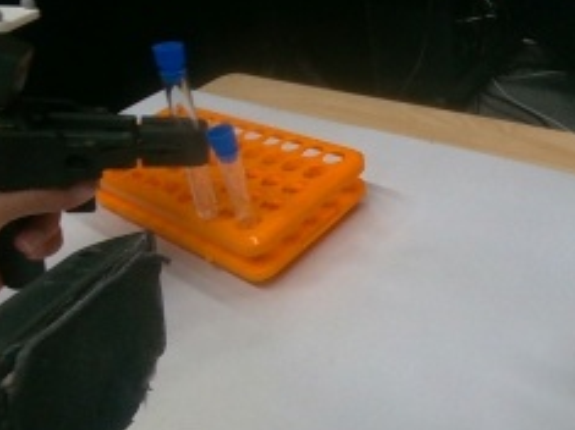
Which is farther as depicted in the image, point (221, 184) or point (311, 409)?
point (221, 184)

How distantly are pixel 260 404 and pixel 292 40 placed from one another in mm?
1582

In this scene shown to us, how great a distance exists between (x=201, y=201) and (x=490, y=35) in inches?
70.84

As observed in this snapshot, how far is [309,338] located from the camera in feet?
1.082

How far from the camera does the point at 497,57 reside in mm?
1924

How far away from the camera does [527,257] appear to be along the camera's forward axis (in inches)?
13.32

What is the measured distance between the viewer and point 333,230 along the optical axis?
40.9cm

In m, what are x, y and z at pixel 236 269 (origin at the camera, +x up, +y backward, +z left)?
(-0.038, -0.374, 0.034)

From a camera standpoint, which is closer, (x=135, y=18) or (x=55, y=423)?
(x=55, y=423)

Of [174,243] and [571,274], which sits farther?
[174,243]

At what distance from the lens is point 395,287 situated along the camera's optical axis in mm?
346

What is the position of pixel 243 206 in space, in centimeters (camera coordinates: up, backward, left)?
(0.5, -34.9, 2.7)

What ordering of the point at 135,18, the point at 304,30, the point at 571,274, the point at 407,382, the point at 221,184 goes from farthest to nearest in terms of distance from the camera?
the point at 304,30, the point at 135,18, the point at 221,184, the point at 571,274, the point at 407,382

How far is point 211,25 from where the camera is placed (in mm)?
1573

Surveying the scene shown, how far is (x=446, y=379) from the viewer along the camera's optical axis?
11.04 inches

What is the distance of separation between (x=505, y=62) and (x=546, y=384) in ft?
6.473

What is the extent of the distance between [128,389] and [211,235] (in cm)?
29.3

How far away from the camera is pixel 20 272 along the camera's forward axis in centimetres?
34.4

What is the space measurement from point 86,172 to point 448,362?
22.5cm

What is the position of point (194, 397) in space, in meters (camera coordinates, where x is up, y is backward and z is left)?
(-0.105, -0.316, 0.052)

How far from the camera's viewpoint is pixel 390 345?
1.015 ft

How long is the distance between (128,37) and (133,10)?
67 mm

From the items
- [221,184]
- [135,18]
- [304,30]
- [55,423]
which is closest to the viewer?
[55,423]
